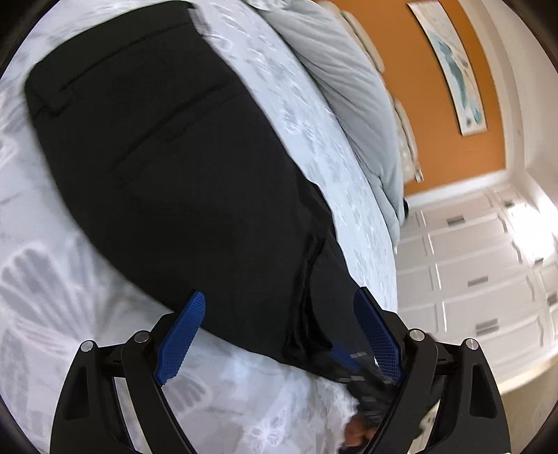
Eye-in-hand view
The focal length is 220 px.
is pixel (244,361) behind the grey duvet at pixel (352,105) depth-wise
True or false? false
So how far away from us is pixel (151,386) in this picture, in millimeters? Approximately 45 millimeters.
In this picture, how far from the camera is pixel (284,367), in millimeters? That's 234 millimeters.
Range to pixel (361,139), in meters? 0.886 meters, roughly.
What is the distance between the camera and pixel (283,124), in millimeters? Pixel (283,124) sits about 371 millimeters away.
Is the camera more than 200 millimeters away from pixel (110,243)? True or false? false
